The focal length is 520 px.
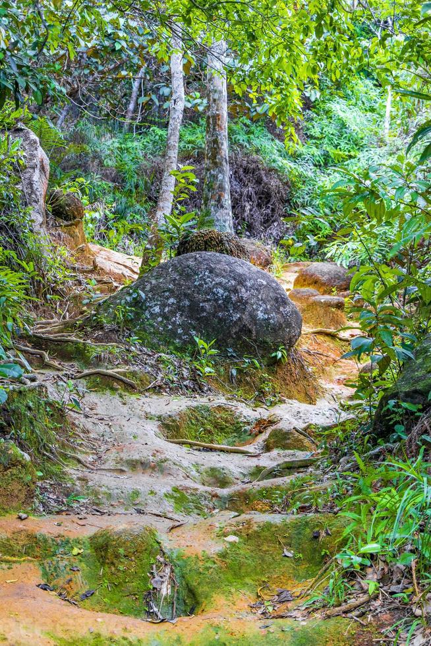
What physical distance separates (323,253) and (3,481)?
11.6 metres

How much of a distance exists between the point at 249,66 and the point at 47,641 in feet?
15.6

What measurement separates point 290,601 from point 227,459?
2.02 metres

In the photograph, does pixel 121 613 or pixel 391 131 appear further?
pixel 391 131

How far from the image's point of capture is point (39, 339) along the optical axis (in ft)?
16.2

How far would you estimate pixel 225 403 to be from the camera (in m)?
4.84

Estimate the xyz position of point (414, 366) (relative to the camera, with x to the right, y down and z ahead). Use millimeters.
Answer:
(1045, 230, 2729)

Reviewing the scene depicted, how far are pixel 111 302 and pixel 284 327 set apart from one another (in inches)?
78.1

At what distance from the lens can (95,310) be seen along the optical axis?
18.3 feet

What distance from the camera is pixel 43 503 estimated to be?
279 centimetres

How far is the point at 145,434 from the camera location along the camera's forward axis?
400 cm

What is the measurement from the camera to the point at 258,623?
186cm

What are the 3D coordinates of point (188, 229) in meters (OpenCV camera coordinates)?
(-0.34, -1.19, 6.62)

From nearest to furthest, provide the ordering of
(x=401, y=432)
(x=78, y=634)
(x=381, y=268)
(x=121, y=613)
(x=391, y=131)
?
(x=78, y=634)
(x=121, y=613)
(x=401, y=432)
(x=381, y=268)
(x=391, y=131)

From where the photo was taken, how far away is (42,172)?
6.62 metres

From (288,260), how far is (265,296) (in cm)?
695

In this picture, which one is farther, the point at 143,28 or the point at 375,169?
the point at 143,28

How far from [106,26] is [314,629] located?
5082 mm

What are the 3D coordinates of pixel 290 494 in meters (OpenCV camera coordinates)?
(0.42, 0.96, 2.89)

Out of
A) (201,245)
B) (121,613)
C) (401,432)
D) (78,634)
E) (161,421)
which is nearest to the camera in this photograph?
(78,634)

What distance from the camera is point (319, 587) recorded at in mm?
1979

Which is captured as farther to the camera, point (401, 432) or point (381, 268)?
point (381, 268)

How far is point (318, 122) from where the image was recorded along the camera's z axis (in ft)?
50.2
